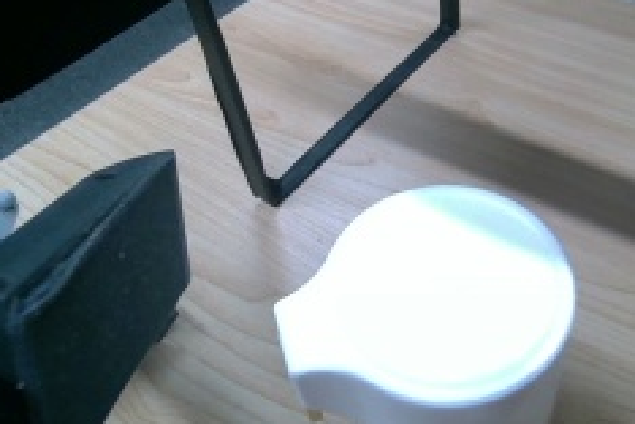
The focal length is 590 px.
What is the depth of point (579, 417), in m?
0.230
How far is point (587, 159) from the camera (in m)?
0.332
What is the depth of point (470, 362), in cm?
12.0
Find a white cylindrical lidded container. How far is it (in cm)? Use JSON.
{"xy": [432, 316], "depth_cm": 12.7}
